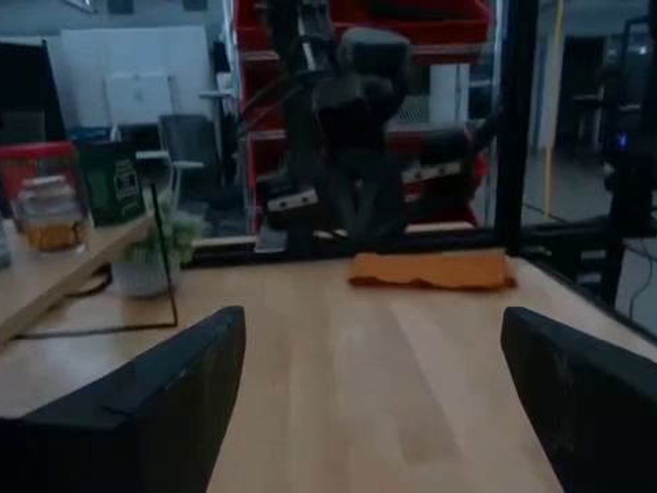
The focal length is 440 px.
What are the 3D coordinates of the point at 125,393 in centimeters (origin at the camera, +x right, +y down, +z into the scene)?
(-3.0, 2.1, 6.5)

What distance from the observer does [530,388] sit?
9.3 centimetres

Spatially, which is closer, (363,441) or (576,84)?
(363,441)

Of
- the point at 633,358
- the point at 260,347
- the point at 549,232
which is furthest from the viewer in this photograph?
the point at 549,232

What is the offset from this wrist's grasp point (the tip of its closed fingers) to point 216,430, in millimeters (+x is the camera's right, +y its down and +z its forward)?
(-34, 17, -21)

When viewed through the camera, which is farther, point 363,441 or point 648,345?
point 648,345

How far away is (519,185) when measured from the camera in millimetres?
734

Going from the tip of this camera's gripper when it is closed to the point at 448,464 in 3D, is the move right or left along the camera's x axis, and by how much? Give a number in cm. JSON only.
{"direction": "right", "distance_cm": 7.4}

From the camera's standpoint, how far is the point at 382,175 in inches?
14.17

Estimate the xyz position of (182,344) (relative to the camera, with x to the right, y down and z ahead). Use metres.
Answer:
(-0.027, 0.018, 0.084)

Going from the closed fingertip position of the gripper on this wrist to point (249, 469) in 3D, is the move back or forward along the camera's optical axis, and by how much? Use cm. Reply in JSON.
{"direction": "forward", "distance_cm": 21.2}

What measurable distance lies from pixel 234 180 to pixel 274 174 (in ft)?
10.611

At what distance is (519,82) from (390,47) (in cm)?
37.8

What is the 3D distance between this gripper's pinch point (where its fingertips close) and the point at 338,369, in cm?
34.6

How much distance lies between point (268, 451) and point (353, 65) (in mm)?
330

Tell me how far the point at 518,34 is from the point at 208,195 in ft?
9.696

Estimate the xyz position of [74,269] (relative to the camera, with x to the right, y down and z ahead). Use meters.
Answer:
(-0.186, 0.016, 0.326)

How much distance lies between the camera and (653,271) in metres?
2.721

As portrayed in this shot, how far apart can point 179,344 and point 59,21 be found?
5.698m

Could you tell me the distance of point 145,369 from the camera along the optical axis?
7.3cm

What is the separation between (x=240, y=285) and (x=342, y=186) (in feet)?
1.172

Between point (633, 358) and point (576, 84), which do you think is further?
point (576, 84)

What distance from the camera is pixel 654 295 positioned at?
242.3 cm

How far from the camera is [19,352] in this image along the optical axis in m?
0.505

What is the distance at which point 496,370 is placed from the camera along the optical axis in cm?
42.3

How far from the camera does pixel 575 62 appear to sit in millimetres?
4718

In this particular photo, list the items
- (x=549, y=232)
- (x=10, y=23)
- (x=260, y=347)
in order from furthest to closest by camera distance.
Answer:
1. (x=10, y=23)
2. (x=549, y=232)
3. (x=260, y=347)
